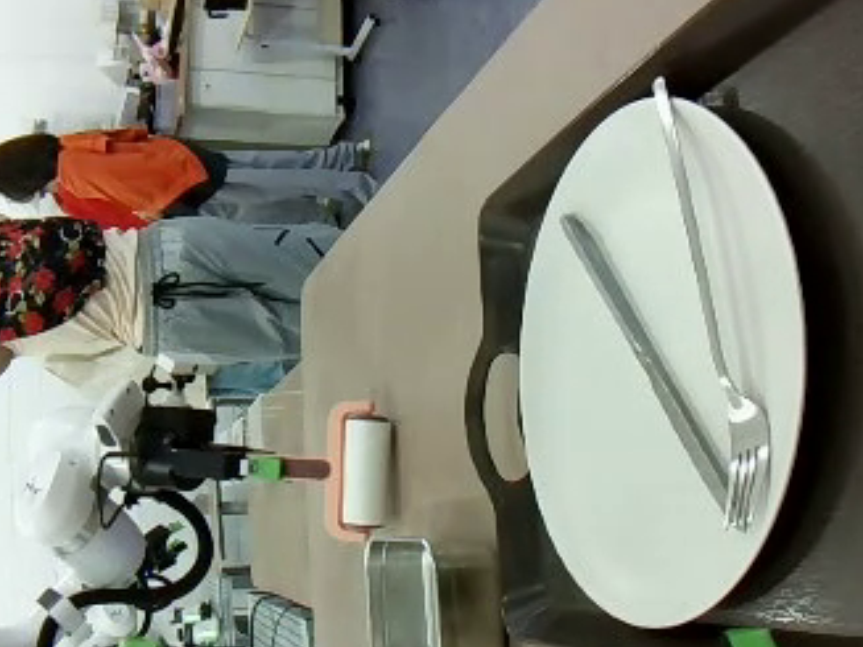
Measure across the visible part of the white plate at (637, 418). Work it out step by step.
Actual size ~ 23.3 cm
Opposite edges: (663, 141), (663, 627)
Size in pixels = 627 - 141 = 486 px
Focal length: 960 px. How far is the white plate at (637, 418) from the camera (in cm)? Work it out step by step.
Depth = focal length * actual size / size in pixels = 960 * 23.3 / 486 = 46.0 cm
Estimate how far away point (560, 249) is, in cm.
54.4
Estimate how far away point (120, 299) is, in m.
1.91
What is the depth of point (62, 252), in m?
1.81
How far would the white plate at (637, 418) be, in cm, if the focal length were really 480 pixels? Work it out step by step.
Depth = focal length * actual size / size in pixels = 480 * 23.3 / 486 = 23.0 cm
